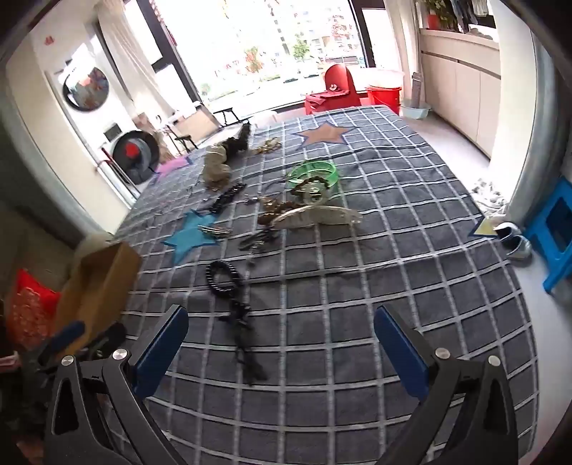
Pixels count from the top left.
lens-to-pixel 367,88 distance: 137.4 centimetres
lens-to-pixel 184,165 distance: 58.5 centimetres
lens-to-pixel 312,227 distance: 27.3 centimetres
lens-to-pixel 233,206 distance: 35.6 centimetres
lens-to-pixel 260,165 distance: 41.9 centimetres
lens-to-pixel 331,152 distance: 37.1 centimetres
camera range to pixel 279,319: 21.1 centimetres
